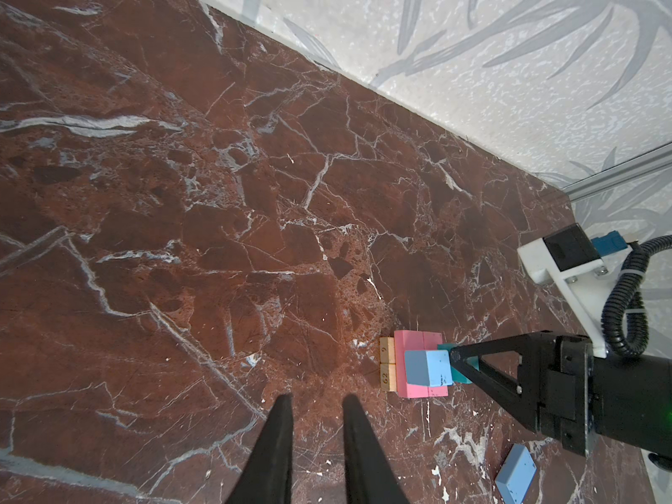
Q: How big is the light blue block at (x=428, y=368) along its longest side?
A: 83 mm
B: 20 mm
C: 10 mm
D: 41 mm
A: D: 41 mm
